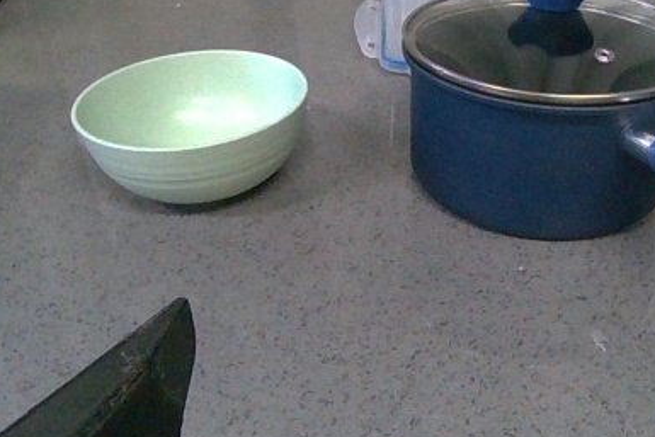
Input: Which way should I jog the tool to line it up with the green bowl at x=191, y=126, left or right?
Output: left
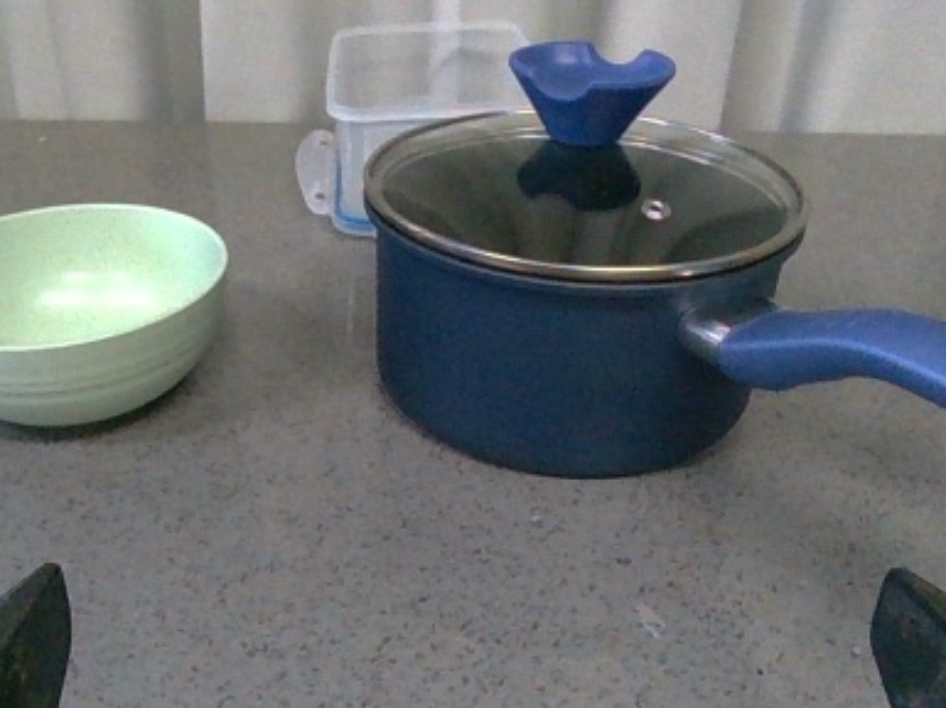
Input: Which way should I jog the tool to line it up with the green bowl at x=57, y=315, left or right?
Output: left
